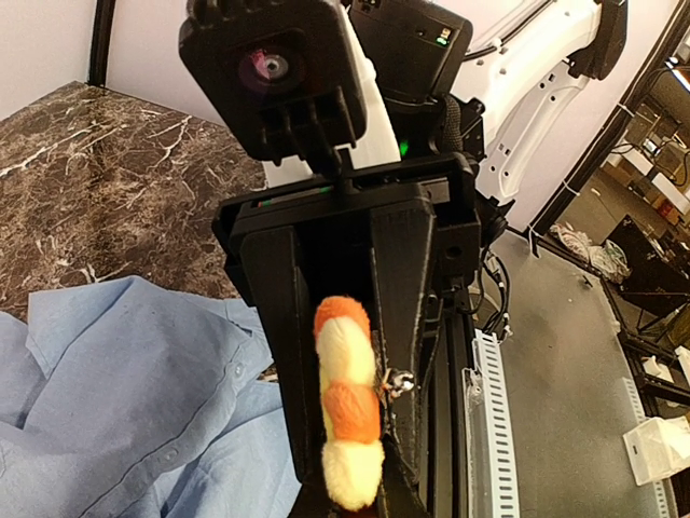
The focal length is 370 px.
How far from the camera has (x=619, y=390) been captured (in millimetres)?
497

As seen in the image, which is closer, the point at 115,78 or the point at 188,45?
the point at 188,45

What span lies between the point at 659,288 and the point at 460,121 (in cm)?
367.8

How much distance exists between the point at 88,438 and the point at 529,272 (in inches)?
27.78

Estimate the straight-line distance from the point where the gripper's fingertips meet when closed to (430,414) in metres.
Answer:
0.303

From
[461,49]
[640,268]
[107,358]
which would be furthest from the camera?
[640,268]

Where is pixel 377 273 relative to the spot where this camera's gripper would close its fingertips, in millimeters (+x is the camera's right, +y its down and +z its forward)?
(8, -49, 11)

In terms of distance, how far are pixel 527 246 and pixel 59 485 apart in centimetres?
81.3

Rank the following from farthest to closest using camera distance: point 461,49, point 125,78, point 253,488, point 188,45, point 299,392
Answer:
1. point 125,78
2. point 253,488
3. point 461,49
4. point 299,392
5. point 188,45

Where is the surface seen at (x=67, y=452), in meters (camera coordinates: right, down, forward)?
(-0.126, 0.090, 0.122)

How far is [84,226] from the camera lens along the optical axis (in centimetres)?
35.7

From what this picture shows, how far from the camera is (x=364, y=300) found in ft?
0.483

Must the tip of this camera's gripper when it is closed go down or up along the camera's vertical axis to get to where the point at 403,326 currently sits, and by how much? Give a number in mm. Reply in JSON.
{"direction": "up", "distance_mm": 36}

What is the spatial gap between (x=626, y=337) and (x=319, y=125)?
2.695ft

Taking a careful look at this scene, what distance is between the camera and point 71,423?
0.165 meters

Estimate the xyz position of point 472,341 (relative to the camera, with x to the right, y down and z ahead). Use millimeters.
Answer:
(175, 111, 459)

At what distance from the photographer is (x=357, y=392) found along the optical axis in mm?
69

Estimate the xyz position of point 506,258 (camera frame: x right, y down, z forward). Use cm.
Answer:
(31.1, 0.2, 64.5)

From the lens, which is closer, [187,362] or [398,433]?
[398,433]

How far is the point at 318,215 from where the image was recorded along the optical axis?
0.120 metres

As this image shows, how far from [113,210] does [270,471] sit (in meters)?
0.341

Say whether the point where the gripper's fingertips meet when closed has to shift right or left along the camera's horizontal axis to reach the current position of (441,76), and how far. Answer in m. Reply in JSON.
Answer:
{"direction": "right", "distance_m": 0.048}

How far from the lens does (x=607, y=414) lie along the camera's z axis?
44.4 cm

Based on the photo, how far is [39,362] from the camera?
184 millimetres

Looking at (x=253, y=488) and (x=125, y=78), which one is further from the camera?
(x=125, y=78)

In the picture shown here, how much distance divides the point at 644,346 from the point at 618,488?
0.400 m

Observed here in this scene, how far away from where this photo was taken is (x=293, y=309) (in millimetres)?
106
